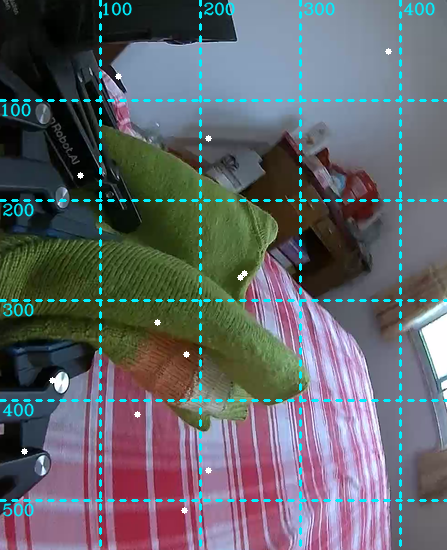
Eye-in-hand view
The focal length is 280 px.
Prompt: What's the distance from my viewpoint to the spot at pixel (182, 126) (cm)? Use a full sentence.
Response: The spot at pixel (182, 126) is at a depth of 167 centimetres.

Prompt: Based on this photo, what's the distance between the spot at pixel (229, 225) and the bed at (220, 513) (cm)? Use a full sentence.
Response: The 3D distance between the spot at pixel (229, 225) and the bed at (220, 513) comes to 28 centimetres.

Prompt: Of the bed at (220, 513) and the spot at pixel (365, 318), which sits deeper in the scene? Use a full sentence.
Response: Depth comparison of the bed at (220, 513) and the spot at pixel (365, 318): the farther is the spot at pixel (365, 318).

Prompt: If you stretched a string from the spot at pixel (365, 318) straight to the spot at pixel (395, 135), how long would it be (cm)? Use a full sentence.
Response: A straight line from the spot at pixel (365, 318) to the spot at pixel (395, 135) would be 150 centimetres long.

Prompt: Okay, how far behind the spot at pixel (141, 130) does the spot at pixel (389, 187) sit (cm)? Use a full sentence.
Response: The range offset of the spot at pixel (389, 187) beyond the spot at pixel (141, 130) is 56 centimetres.

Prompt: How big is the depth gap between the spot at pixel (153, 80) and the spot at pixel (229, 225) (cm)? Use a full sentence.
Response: Relative to the camera, the spot at pixel (153, 80) is deeper than the spot at pixel (229, 225) by 118 centimetres.

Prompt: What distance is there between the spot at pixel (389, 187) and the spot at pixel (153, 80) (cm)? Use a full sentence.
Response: Going straight from the spot at pixel (389, 187) to the spot at pixel (153, 80) covers 210 centimetres.

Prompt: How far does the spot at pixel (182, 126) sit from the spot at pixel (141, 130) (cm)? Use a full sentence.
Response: The distance from the spot at pixel (141, 130) to the spot at pixel (182, 126) is 28 centimetres.

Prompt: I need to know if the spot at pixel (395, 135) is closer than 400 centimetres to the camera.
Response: yes

